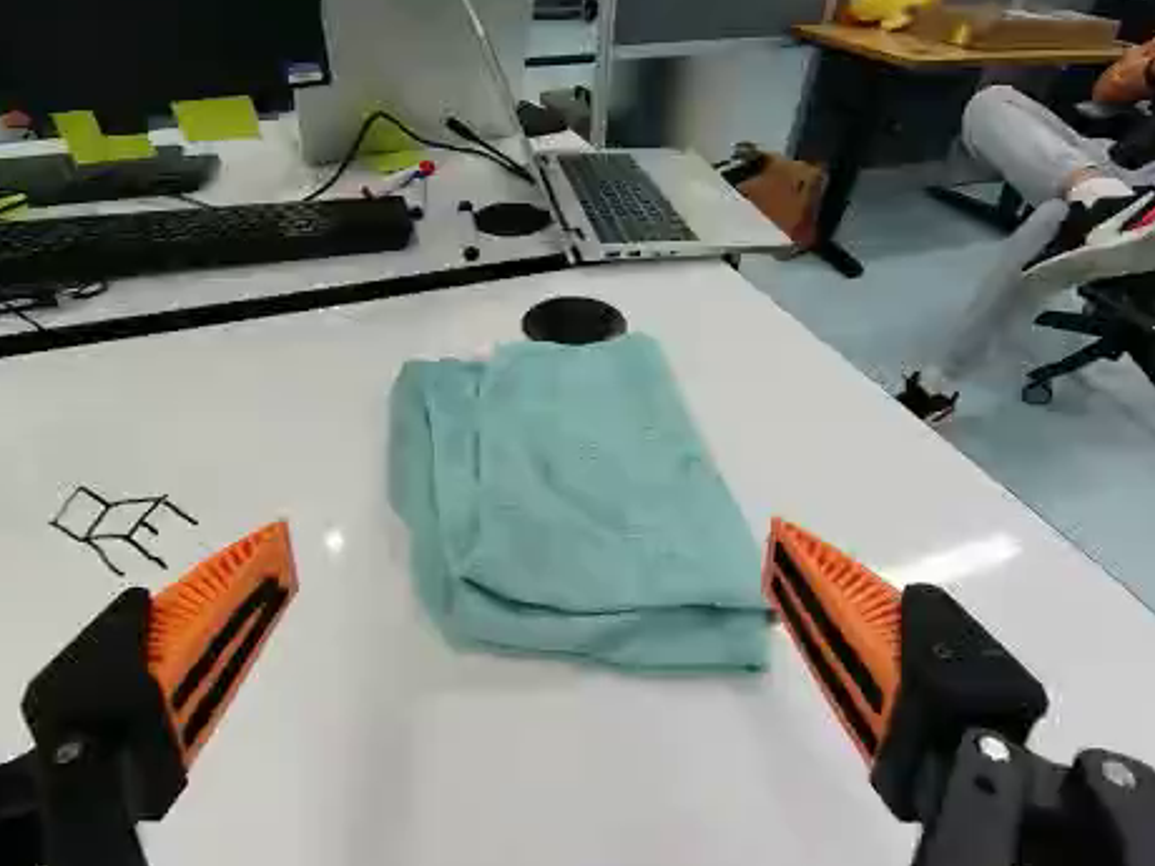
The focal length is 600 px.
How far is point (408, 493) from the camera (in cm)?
36.2
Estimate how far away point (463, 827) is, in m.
0.233
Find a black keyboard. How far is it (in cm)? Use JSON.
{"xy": [166, 237], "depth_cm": 58.1}
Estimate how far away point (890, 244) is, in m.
2.375
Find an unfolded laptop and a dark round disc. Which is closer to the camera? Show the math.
Unfolded laptop: pixel (639, 202), depth ≈ 68.5 cm
Dark round disc: pixel (573, 317), depth ≈ 52.8 cm
Compare the depths: 52.8 < 68.5
Closer to the camera: dark round disc
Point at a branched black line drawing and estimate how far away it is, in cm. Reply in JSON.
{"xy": [126, 523], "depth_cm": 35.4}
